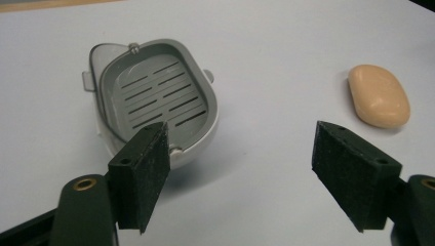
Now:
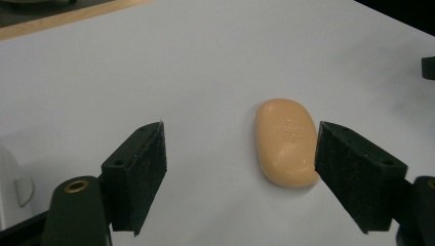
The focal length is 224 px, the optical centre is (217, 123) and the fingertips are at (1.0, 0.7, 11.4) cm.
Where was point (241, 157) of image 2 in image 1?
[337, 103]
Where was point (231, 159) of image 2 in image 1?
[329, 103]
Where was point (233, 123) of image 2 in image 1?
[327, 80]
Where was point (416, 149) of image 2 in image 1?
out of view
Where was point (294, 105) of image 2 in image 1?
[382, 69]
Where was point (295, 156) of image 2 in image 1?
[390, 101]
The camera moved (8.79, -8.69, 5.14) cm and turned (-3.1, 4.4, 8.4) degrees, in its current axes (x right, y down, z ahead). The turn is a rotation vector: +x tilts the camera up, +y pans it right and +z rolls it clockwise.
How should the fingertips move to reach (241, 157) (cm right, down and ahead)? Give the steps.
Same point in image 1: (337, 103)
Lens distortion: small
With the camera's turn undone = (337, 103) rotated by (3.1, -4.4, -8.4) degrees = (312, 76)
Parallax in y = 76 - 157 = -81 px
Pixels from centre = 76 - 123 = -47 px
Depth = (focal length * move down - pixels from centre * move ahead) / parallax = (224 * (-8.69) - (-47) * 5.14) / (-81) = (-1946.56 - (-241.58)) / (-81) = -1704.98 / (-81) = 21.0 cm
Right of the camera = (x - centre x) * depth / focal length = (241 - 217) * 21.0 / 224 = 2.2 cm
Down from the camera = (y - centre y) * depth / focal length = (157 - 123) * 21.0 / 224 = 3.2 cm
From the fingertips = (right, down, depth) - fingertips = (2.2, 3.2, 21.0) - (1.0, 0.7, 11.4) = (1.2, 2.5, 9.6) cm
Between the fingers? no
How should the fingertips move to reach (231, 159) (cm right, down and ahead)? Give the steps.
Same point in image 1: (329, 103)
Lens distortion: small
With the camera's turn undone = (329, 103) rotated by (3.1, -4.4, -8.4) degrees = (304, 77)
Parallax in y = 77 - 159 = -82 px
Pixels from centre = 77 - 123 = -46 px
Depth = (focal length * move down - pixels from centre * move ahead) / parallax = (224 * (-8.69) - (-46) * 5.14) / (-82) = (-1946.56 - (-236.44)) / (-82) = -1710.12 / (-82) = 20.9 cm
Right of the camera = (x - centre x) * depth / focal length = (231 - 217) * 20.9 / 224 = 1.3 cm
Down from the camera = (y - centre y) * depth / focal length = (159 - 123) * 20.9 / 224 = 3.4 cm
From the fingertips = (right, down, depth) - fingertips = (1.3, 3.4, 20.9) - (1.0, 0.7, 11.4) = (0.3, 2.7, 9.5) cm
Between the fingers? no
